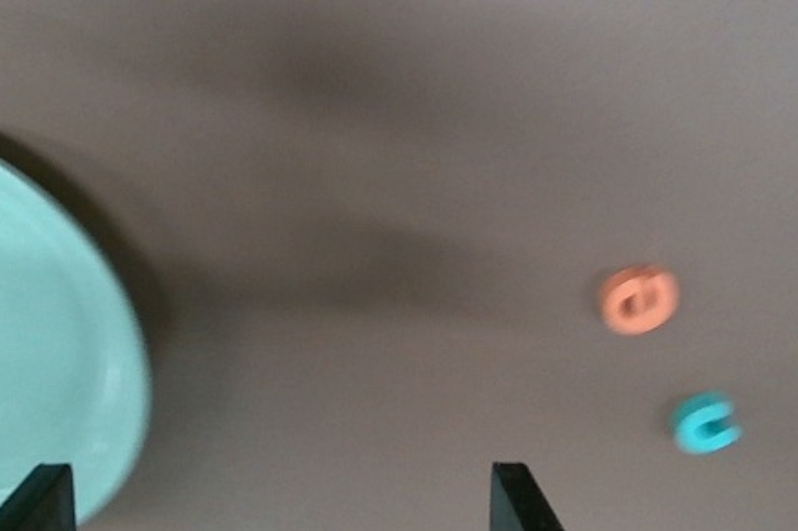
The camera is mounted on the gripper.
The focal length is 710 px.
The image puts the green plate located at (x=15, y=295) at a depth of 10 in.
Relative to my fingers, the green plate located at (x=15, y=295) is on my left.
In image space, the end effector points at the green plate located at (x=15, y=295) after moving up.
